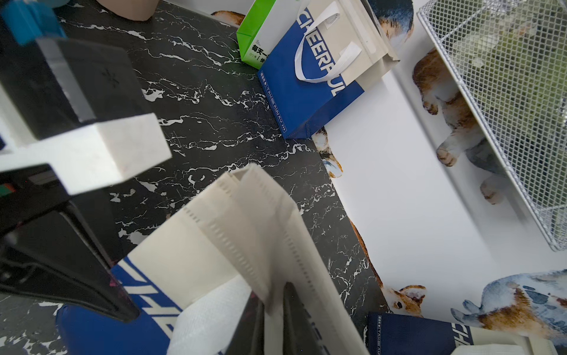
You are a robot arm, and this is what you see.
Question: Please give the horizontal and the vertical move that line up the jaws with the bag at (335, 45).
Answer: 11.8 cm to the right, then 13.7 cm up

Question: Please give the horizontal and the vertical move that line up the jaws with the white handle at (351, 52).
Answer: 14.0 cm to the right, then 12.2 cm up

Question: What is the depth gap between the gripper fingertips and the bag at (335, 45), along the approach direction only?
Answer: about 41.1 cm

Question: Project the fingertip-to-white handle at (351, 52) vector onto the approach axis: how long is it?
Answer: about 37.3 cm

